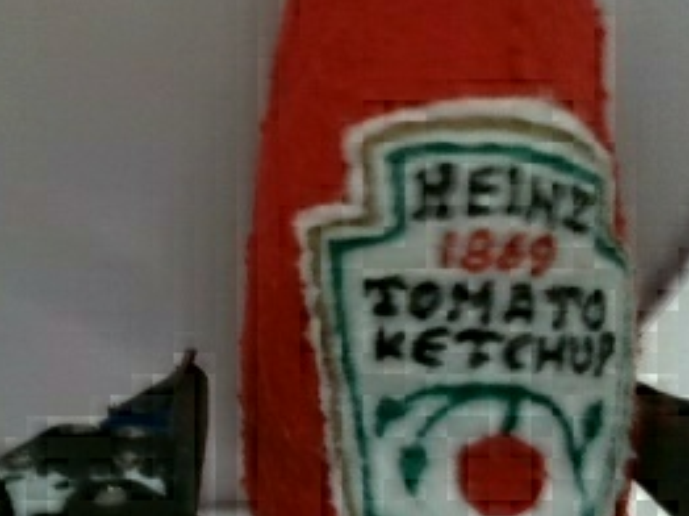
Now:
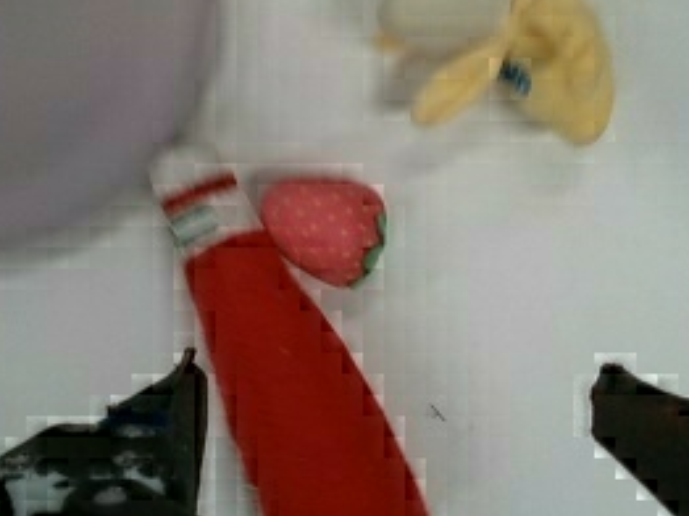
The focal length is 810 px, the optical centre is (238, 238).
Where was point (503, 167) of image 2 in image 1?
out of view
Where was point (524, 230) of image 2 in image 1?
out of view
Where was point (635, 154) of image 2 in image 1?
out of view
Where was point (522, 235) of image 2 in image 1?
out of view
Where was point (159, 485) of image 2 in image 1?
on the gripper
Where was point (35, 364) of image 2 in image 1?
out of view
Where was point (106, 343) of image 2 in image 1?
out of view
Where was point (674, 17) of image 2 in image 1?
out of view
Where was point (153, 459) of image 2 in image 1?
on the gripper
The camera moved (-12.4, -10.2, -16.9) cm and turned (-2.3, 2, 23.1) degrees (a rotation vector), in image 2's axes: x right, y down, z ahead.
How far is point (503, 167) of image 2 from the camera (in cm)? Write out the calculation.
In image 1: out of view, so can't triangulate
Estimated depth ≈ 33.7 cm
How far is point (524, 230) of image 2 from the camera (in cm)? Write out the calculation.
In image 1: out of view, so can't triangulate
Estimated depth ≈ 33.8 cm
